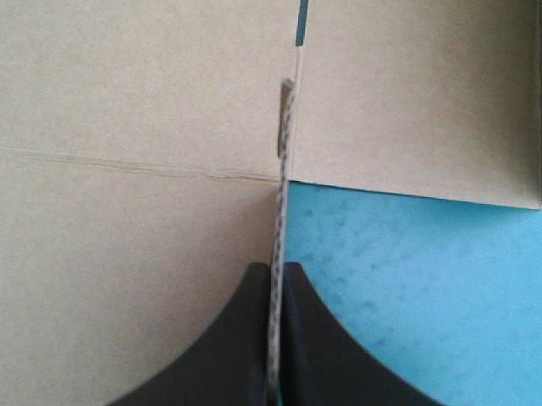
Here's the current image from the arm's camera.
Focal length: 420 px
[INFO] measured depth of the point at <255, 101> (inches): 7
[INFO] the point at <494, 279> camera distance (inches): 6
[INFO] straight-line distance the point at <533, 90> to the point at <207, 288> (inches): 6
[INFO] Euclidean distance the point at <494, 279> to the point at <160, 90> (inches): 6
